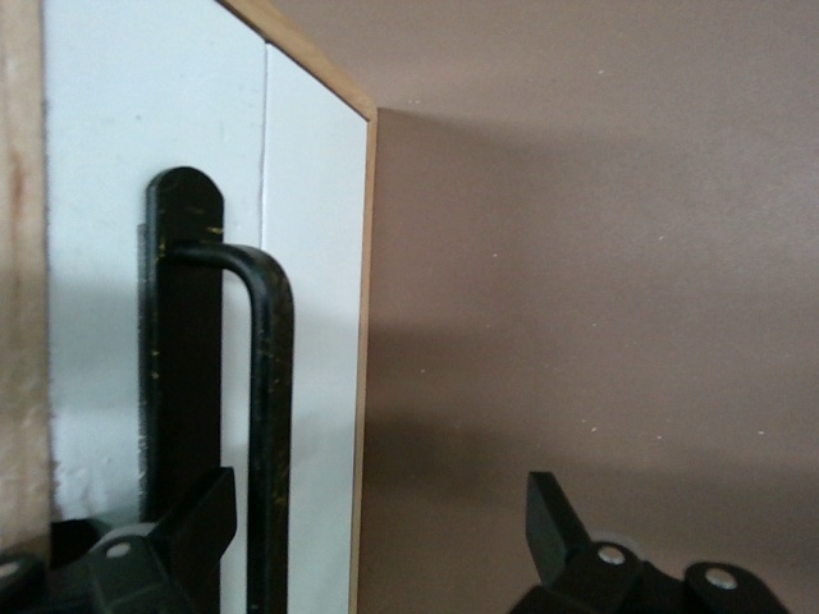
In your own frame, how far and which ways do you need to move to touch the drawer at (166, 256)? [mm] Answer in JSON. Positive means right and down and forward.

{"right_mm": -56, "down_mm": -80, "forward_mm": -25}

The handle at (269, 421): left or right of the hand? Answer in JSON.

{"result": "left"}

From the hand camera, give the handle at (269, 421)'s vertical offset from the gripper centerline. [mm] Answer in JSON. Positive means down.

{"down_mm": -35}

